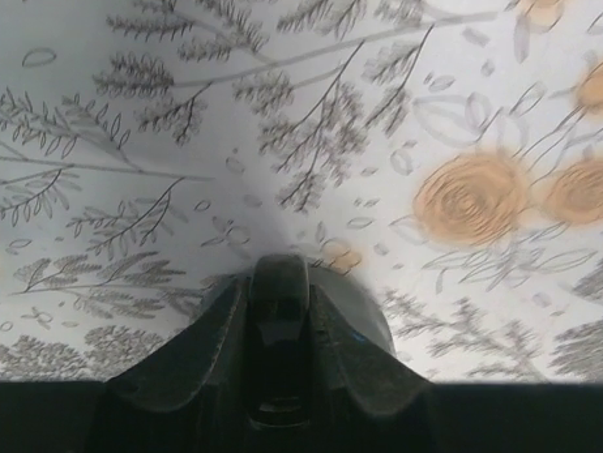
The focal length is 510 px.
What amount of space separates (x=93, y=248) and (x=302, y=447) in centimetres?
11.6

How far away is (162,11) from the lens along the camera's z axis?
147mm

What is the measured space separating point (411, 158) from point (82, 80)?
109 mm

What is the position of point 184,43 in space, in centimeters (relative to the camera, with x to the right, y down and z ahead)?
(-3.5, -5.5, 15.2)

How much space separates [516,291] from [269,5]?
0.144 meters

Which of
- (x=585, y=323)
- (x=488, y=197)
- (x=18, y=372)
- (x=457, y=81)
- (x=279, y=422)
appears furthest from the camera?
(x=18, y=372)

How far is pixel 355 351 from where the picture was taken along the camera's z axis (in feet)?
0.300

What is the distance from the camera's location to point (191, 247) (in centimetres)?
19.5

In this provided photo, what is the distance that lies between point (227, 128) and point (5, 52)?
0.071 meters

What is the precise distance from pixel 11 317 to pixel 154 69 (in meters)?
0.134

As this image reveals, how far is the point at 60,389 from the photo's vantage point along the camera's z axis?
0.109 feet

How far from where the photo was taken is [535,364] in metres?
0.232

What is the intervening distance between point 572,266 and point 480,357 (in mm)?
57

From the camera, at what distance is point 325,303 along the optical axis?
12.2 cm

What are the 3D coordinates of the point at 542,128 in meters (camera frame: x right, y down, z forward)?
(0.078, -0.032, 0.168)

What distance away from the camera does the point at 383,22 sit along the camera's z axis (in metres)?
0.149

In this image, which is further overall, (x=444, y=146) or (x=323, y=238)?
(x=323, y=238)

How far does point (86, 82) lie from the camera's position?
0.521 feet

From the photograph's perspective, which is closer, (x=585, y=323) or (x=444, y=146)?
(x=444, y=146)

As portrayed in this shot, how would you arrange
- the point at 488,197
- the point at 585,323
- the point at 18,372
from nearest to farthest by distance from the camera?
1. the point at 488,197
2. the point at 585,323
3. the point at 18,372

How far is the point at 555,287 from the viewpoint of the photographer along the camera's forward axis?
0.207 m

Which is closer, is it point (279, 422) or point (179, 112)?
point (279, 422)

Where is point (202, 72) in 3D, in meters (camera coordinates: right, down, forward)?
(-0.030, -0.047, 0.157)
